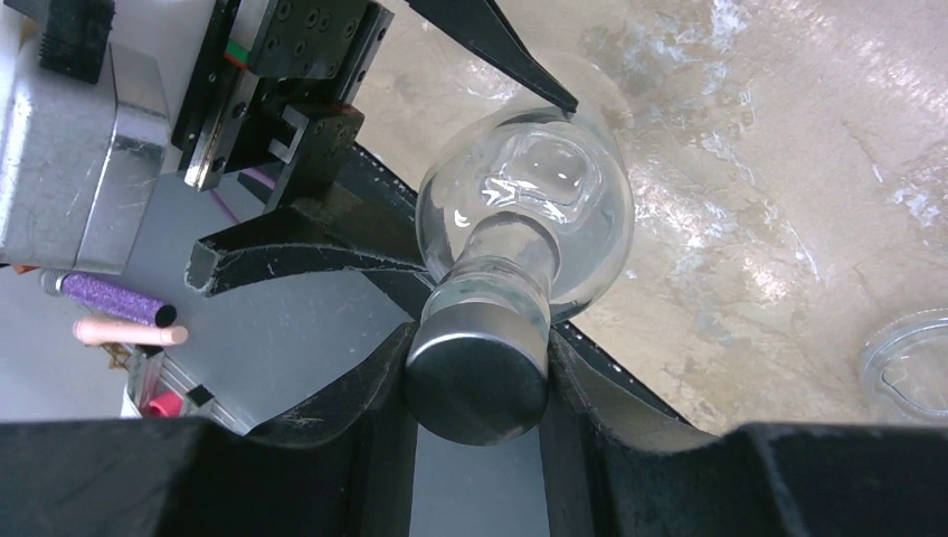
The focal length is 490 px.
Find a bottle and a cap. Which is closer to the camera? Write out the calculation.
Bottle: pixel (524, 196), depth ≈ 17.4 cm
Cap: pixel (475, 366), depth ≈ 11.0 cm
Depths: 11.0 < 17.4
Answer: cap
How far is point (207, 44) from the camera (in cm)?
13.6
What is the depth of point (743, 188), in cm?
32.7
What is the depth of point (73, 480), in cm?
3.3
